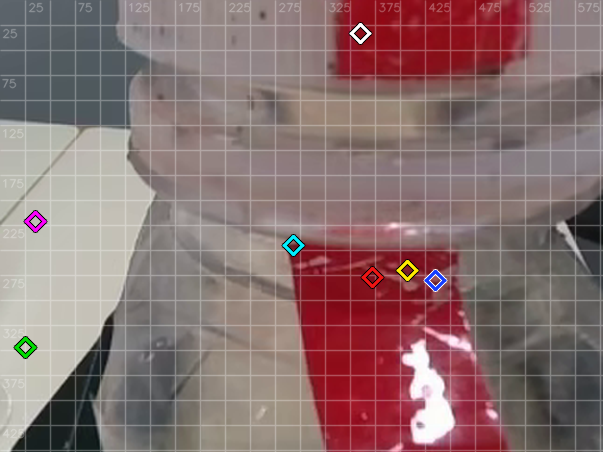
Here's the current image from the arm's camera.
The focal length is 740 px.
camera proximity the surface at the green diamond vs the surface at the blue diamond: the surface at the blue diamond
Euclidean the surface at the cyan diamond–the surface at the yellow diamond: 10 mm
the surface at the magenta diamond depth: 487 mm
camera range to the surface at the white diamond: 58 mm
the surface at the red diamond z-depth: 61 mm
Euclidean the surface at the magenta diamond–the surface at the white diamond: 466 mm
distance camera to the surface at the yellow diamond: 61 mm
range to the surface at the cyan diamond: 61 mm
